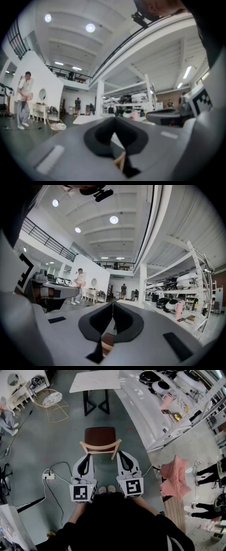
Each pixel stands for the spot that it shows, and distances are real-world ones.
Can you measure point (103, 295) to point (156, 240)? Answer in a sentence.
The direct distance between point (103, 295) and point (156, 240) works out to 3.31m.

Is point (128, 276) less than 3m from the camera? (yes/no)
no

So how far is point (102, 291) from point (128, 276)? Tell me briefly.
Measured point to point, point (102, 291) and point (128, 276) are 3.58m apart.

Give the depth of point (156, 240) relative to the camera. Tell me briefly.
Judging by eye, point (156, 240) is 0.97m from the camera.

Determine whether point (102, 291) is positioned at a distance of less than 2m from the camera. (yes/no)
no

Is point (72, 268) less than 10m from the camera? (yes/no)
yes

Q: distance between point (96, 301) and point (136, 281)? Tell me briefly.
The estimated distance from point (136, 281) to point (96, 301) is 4.41m.

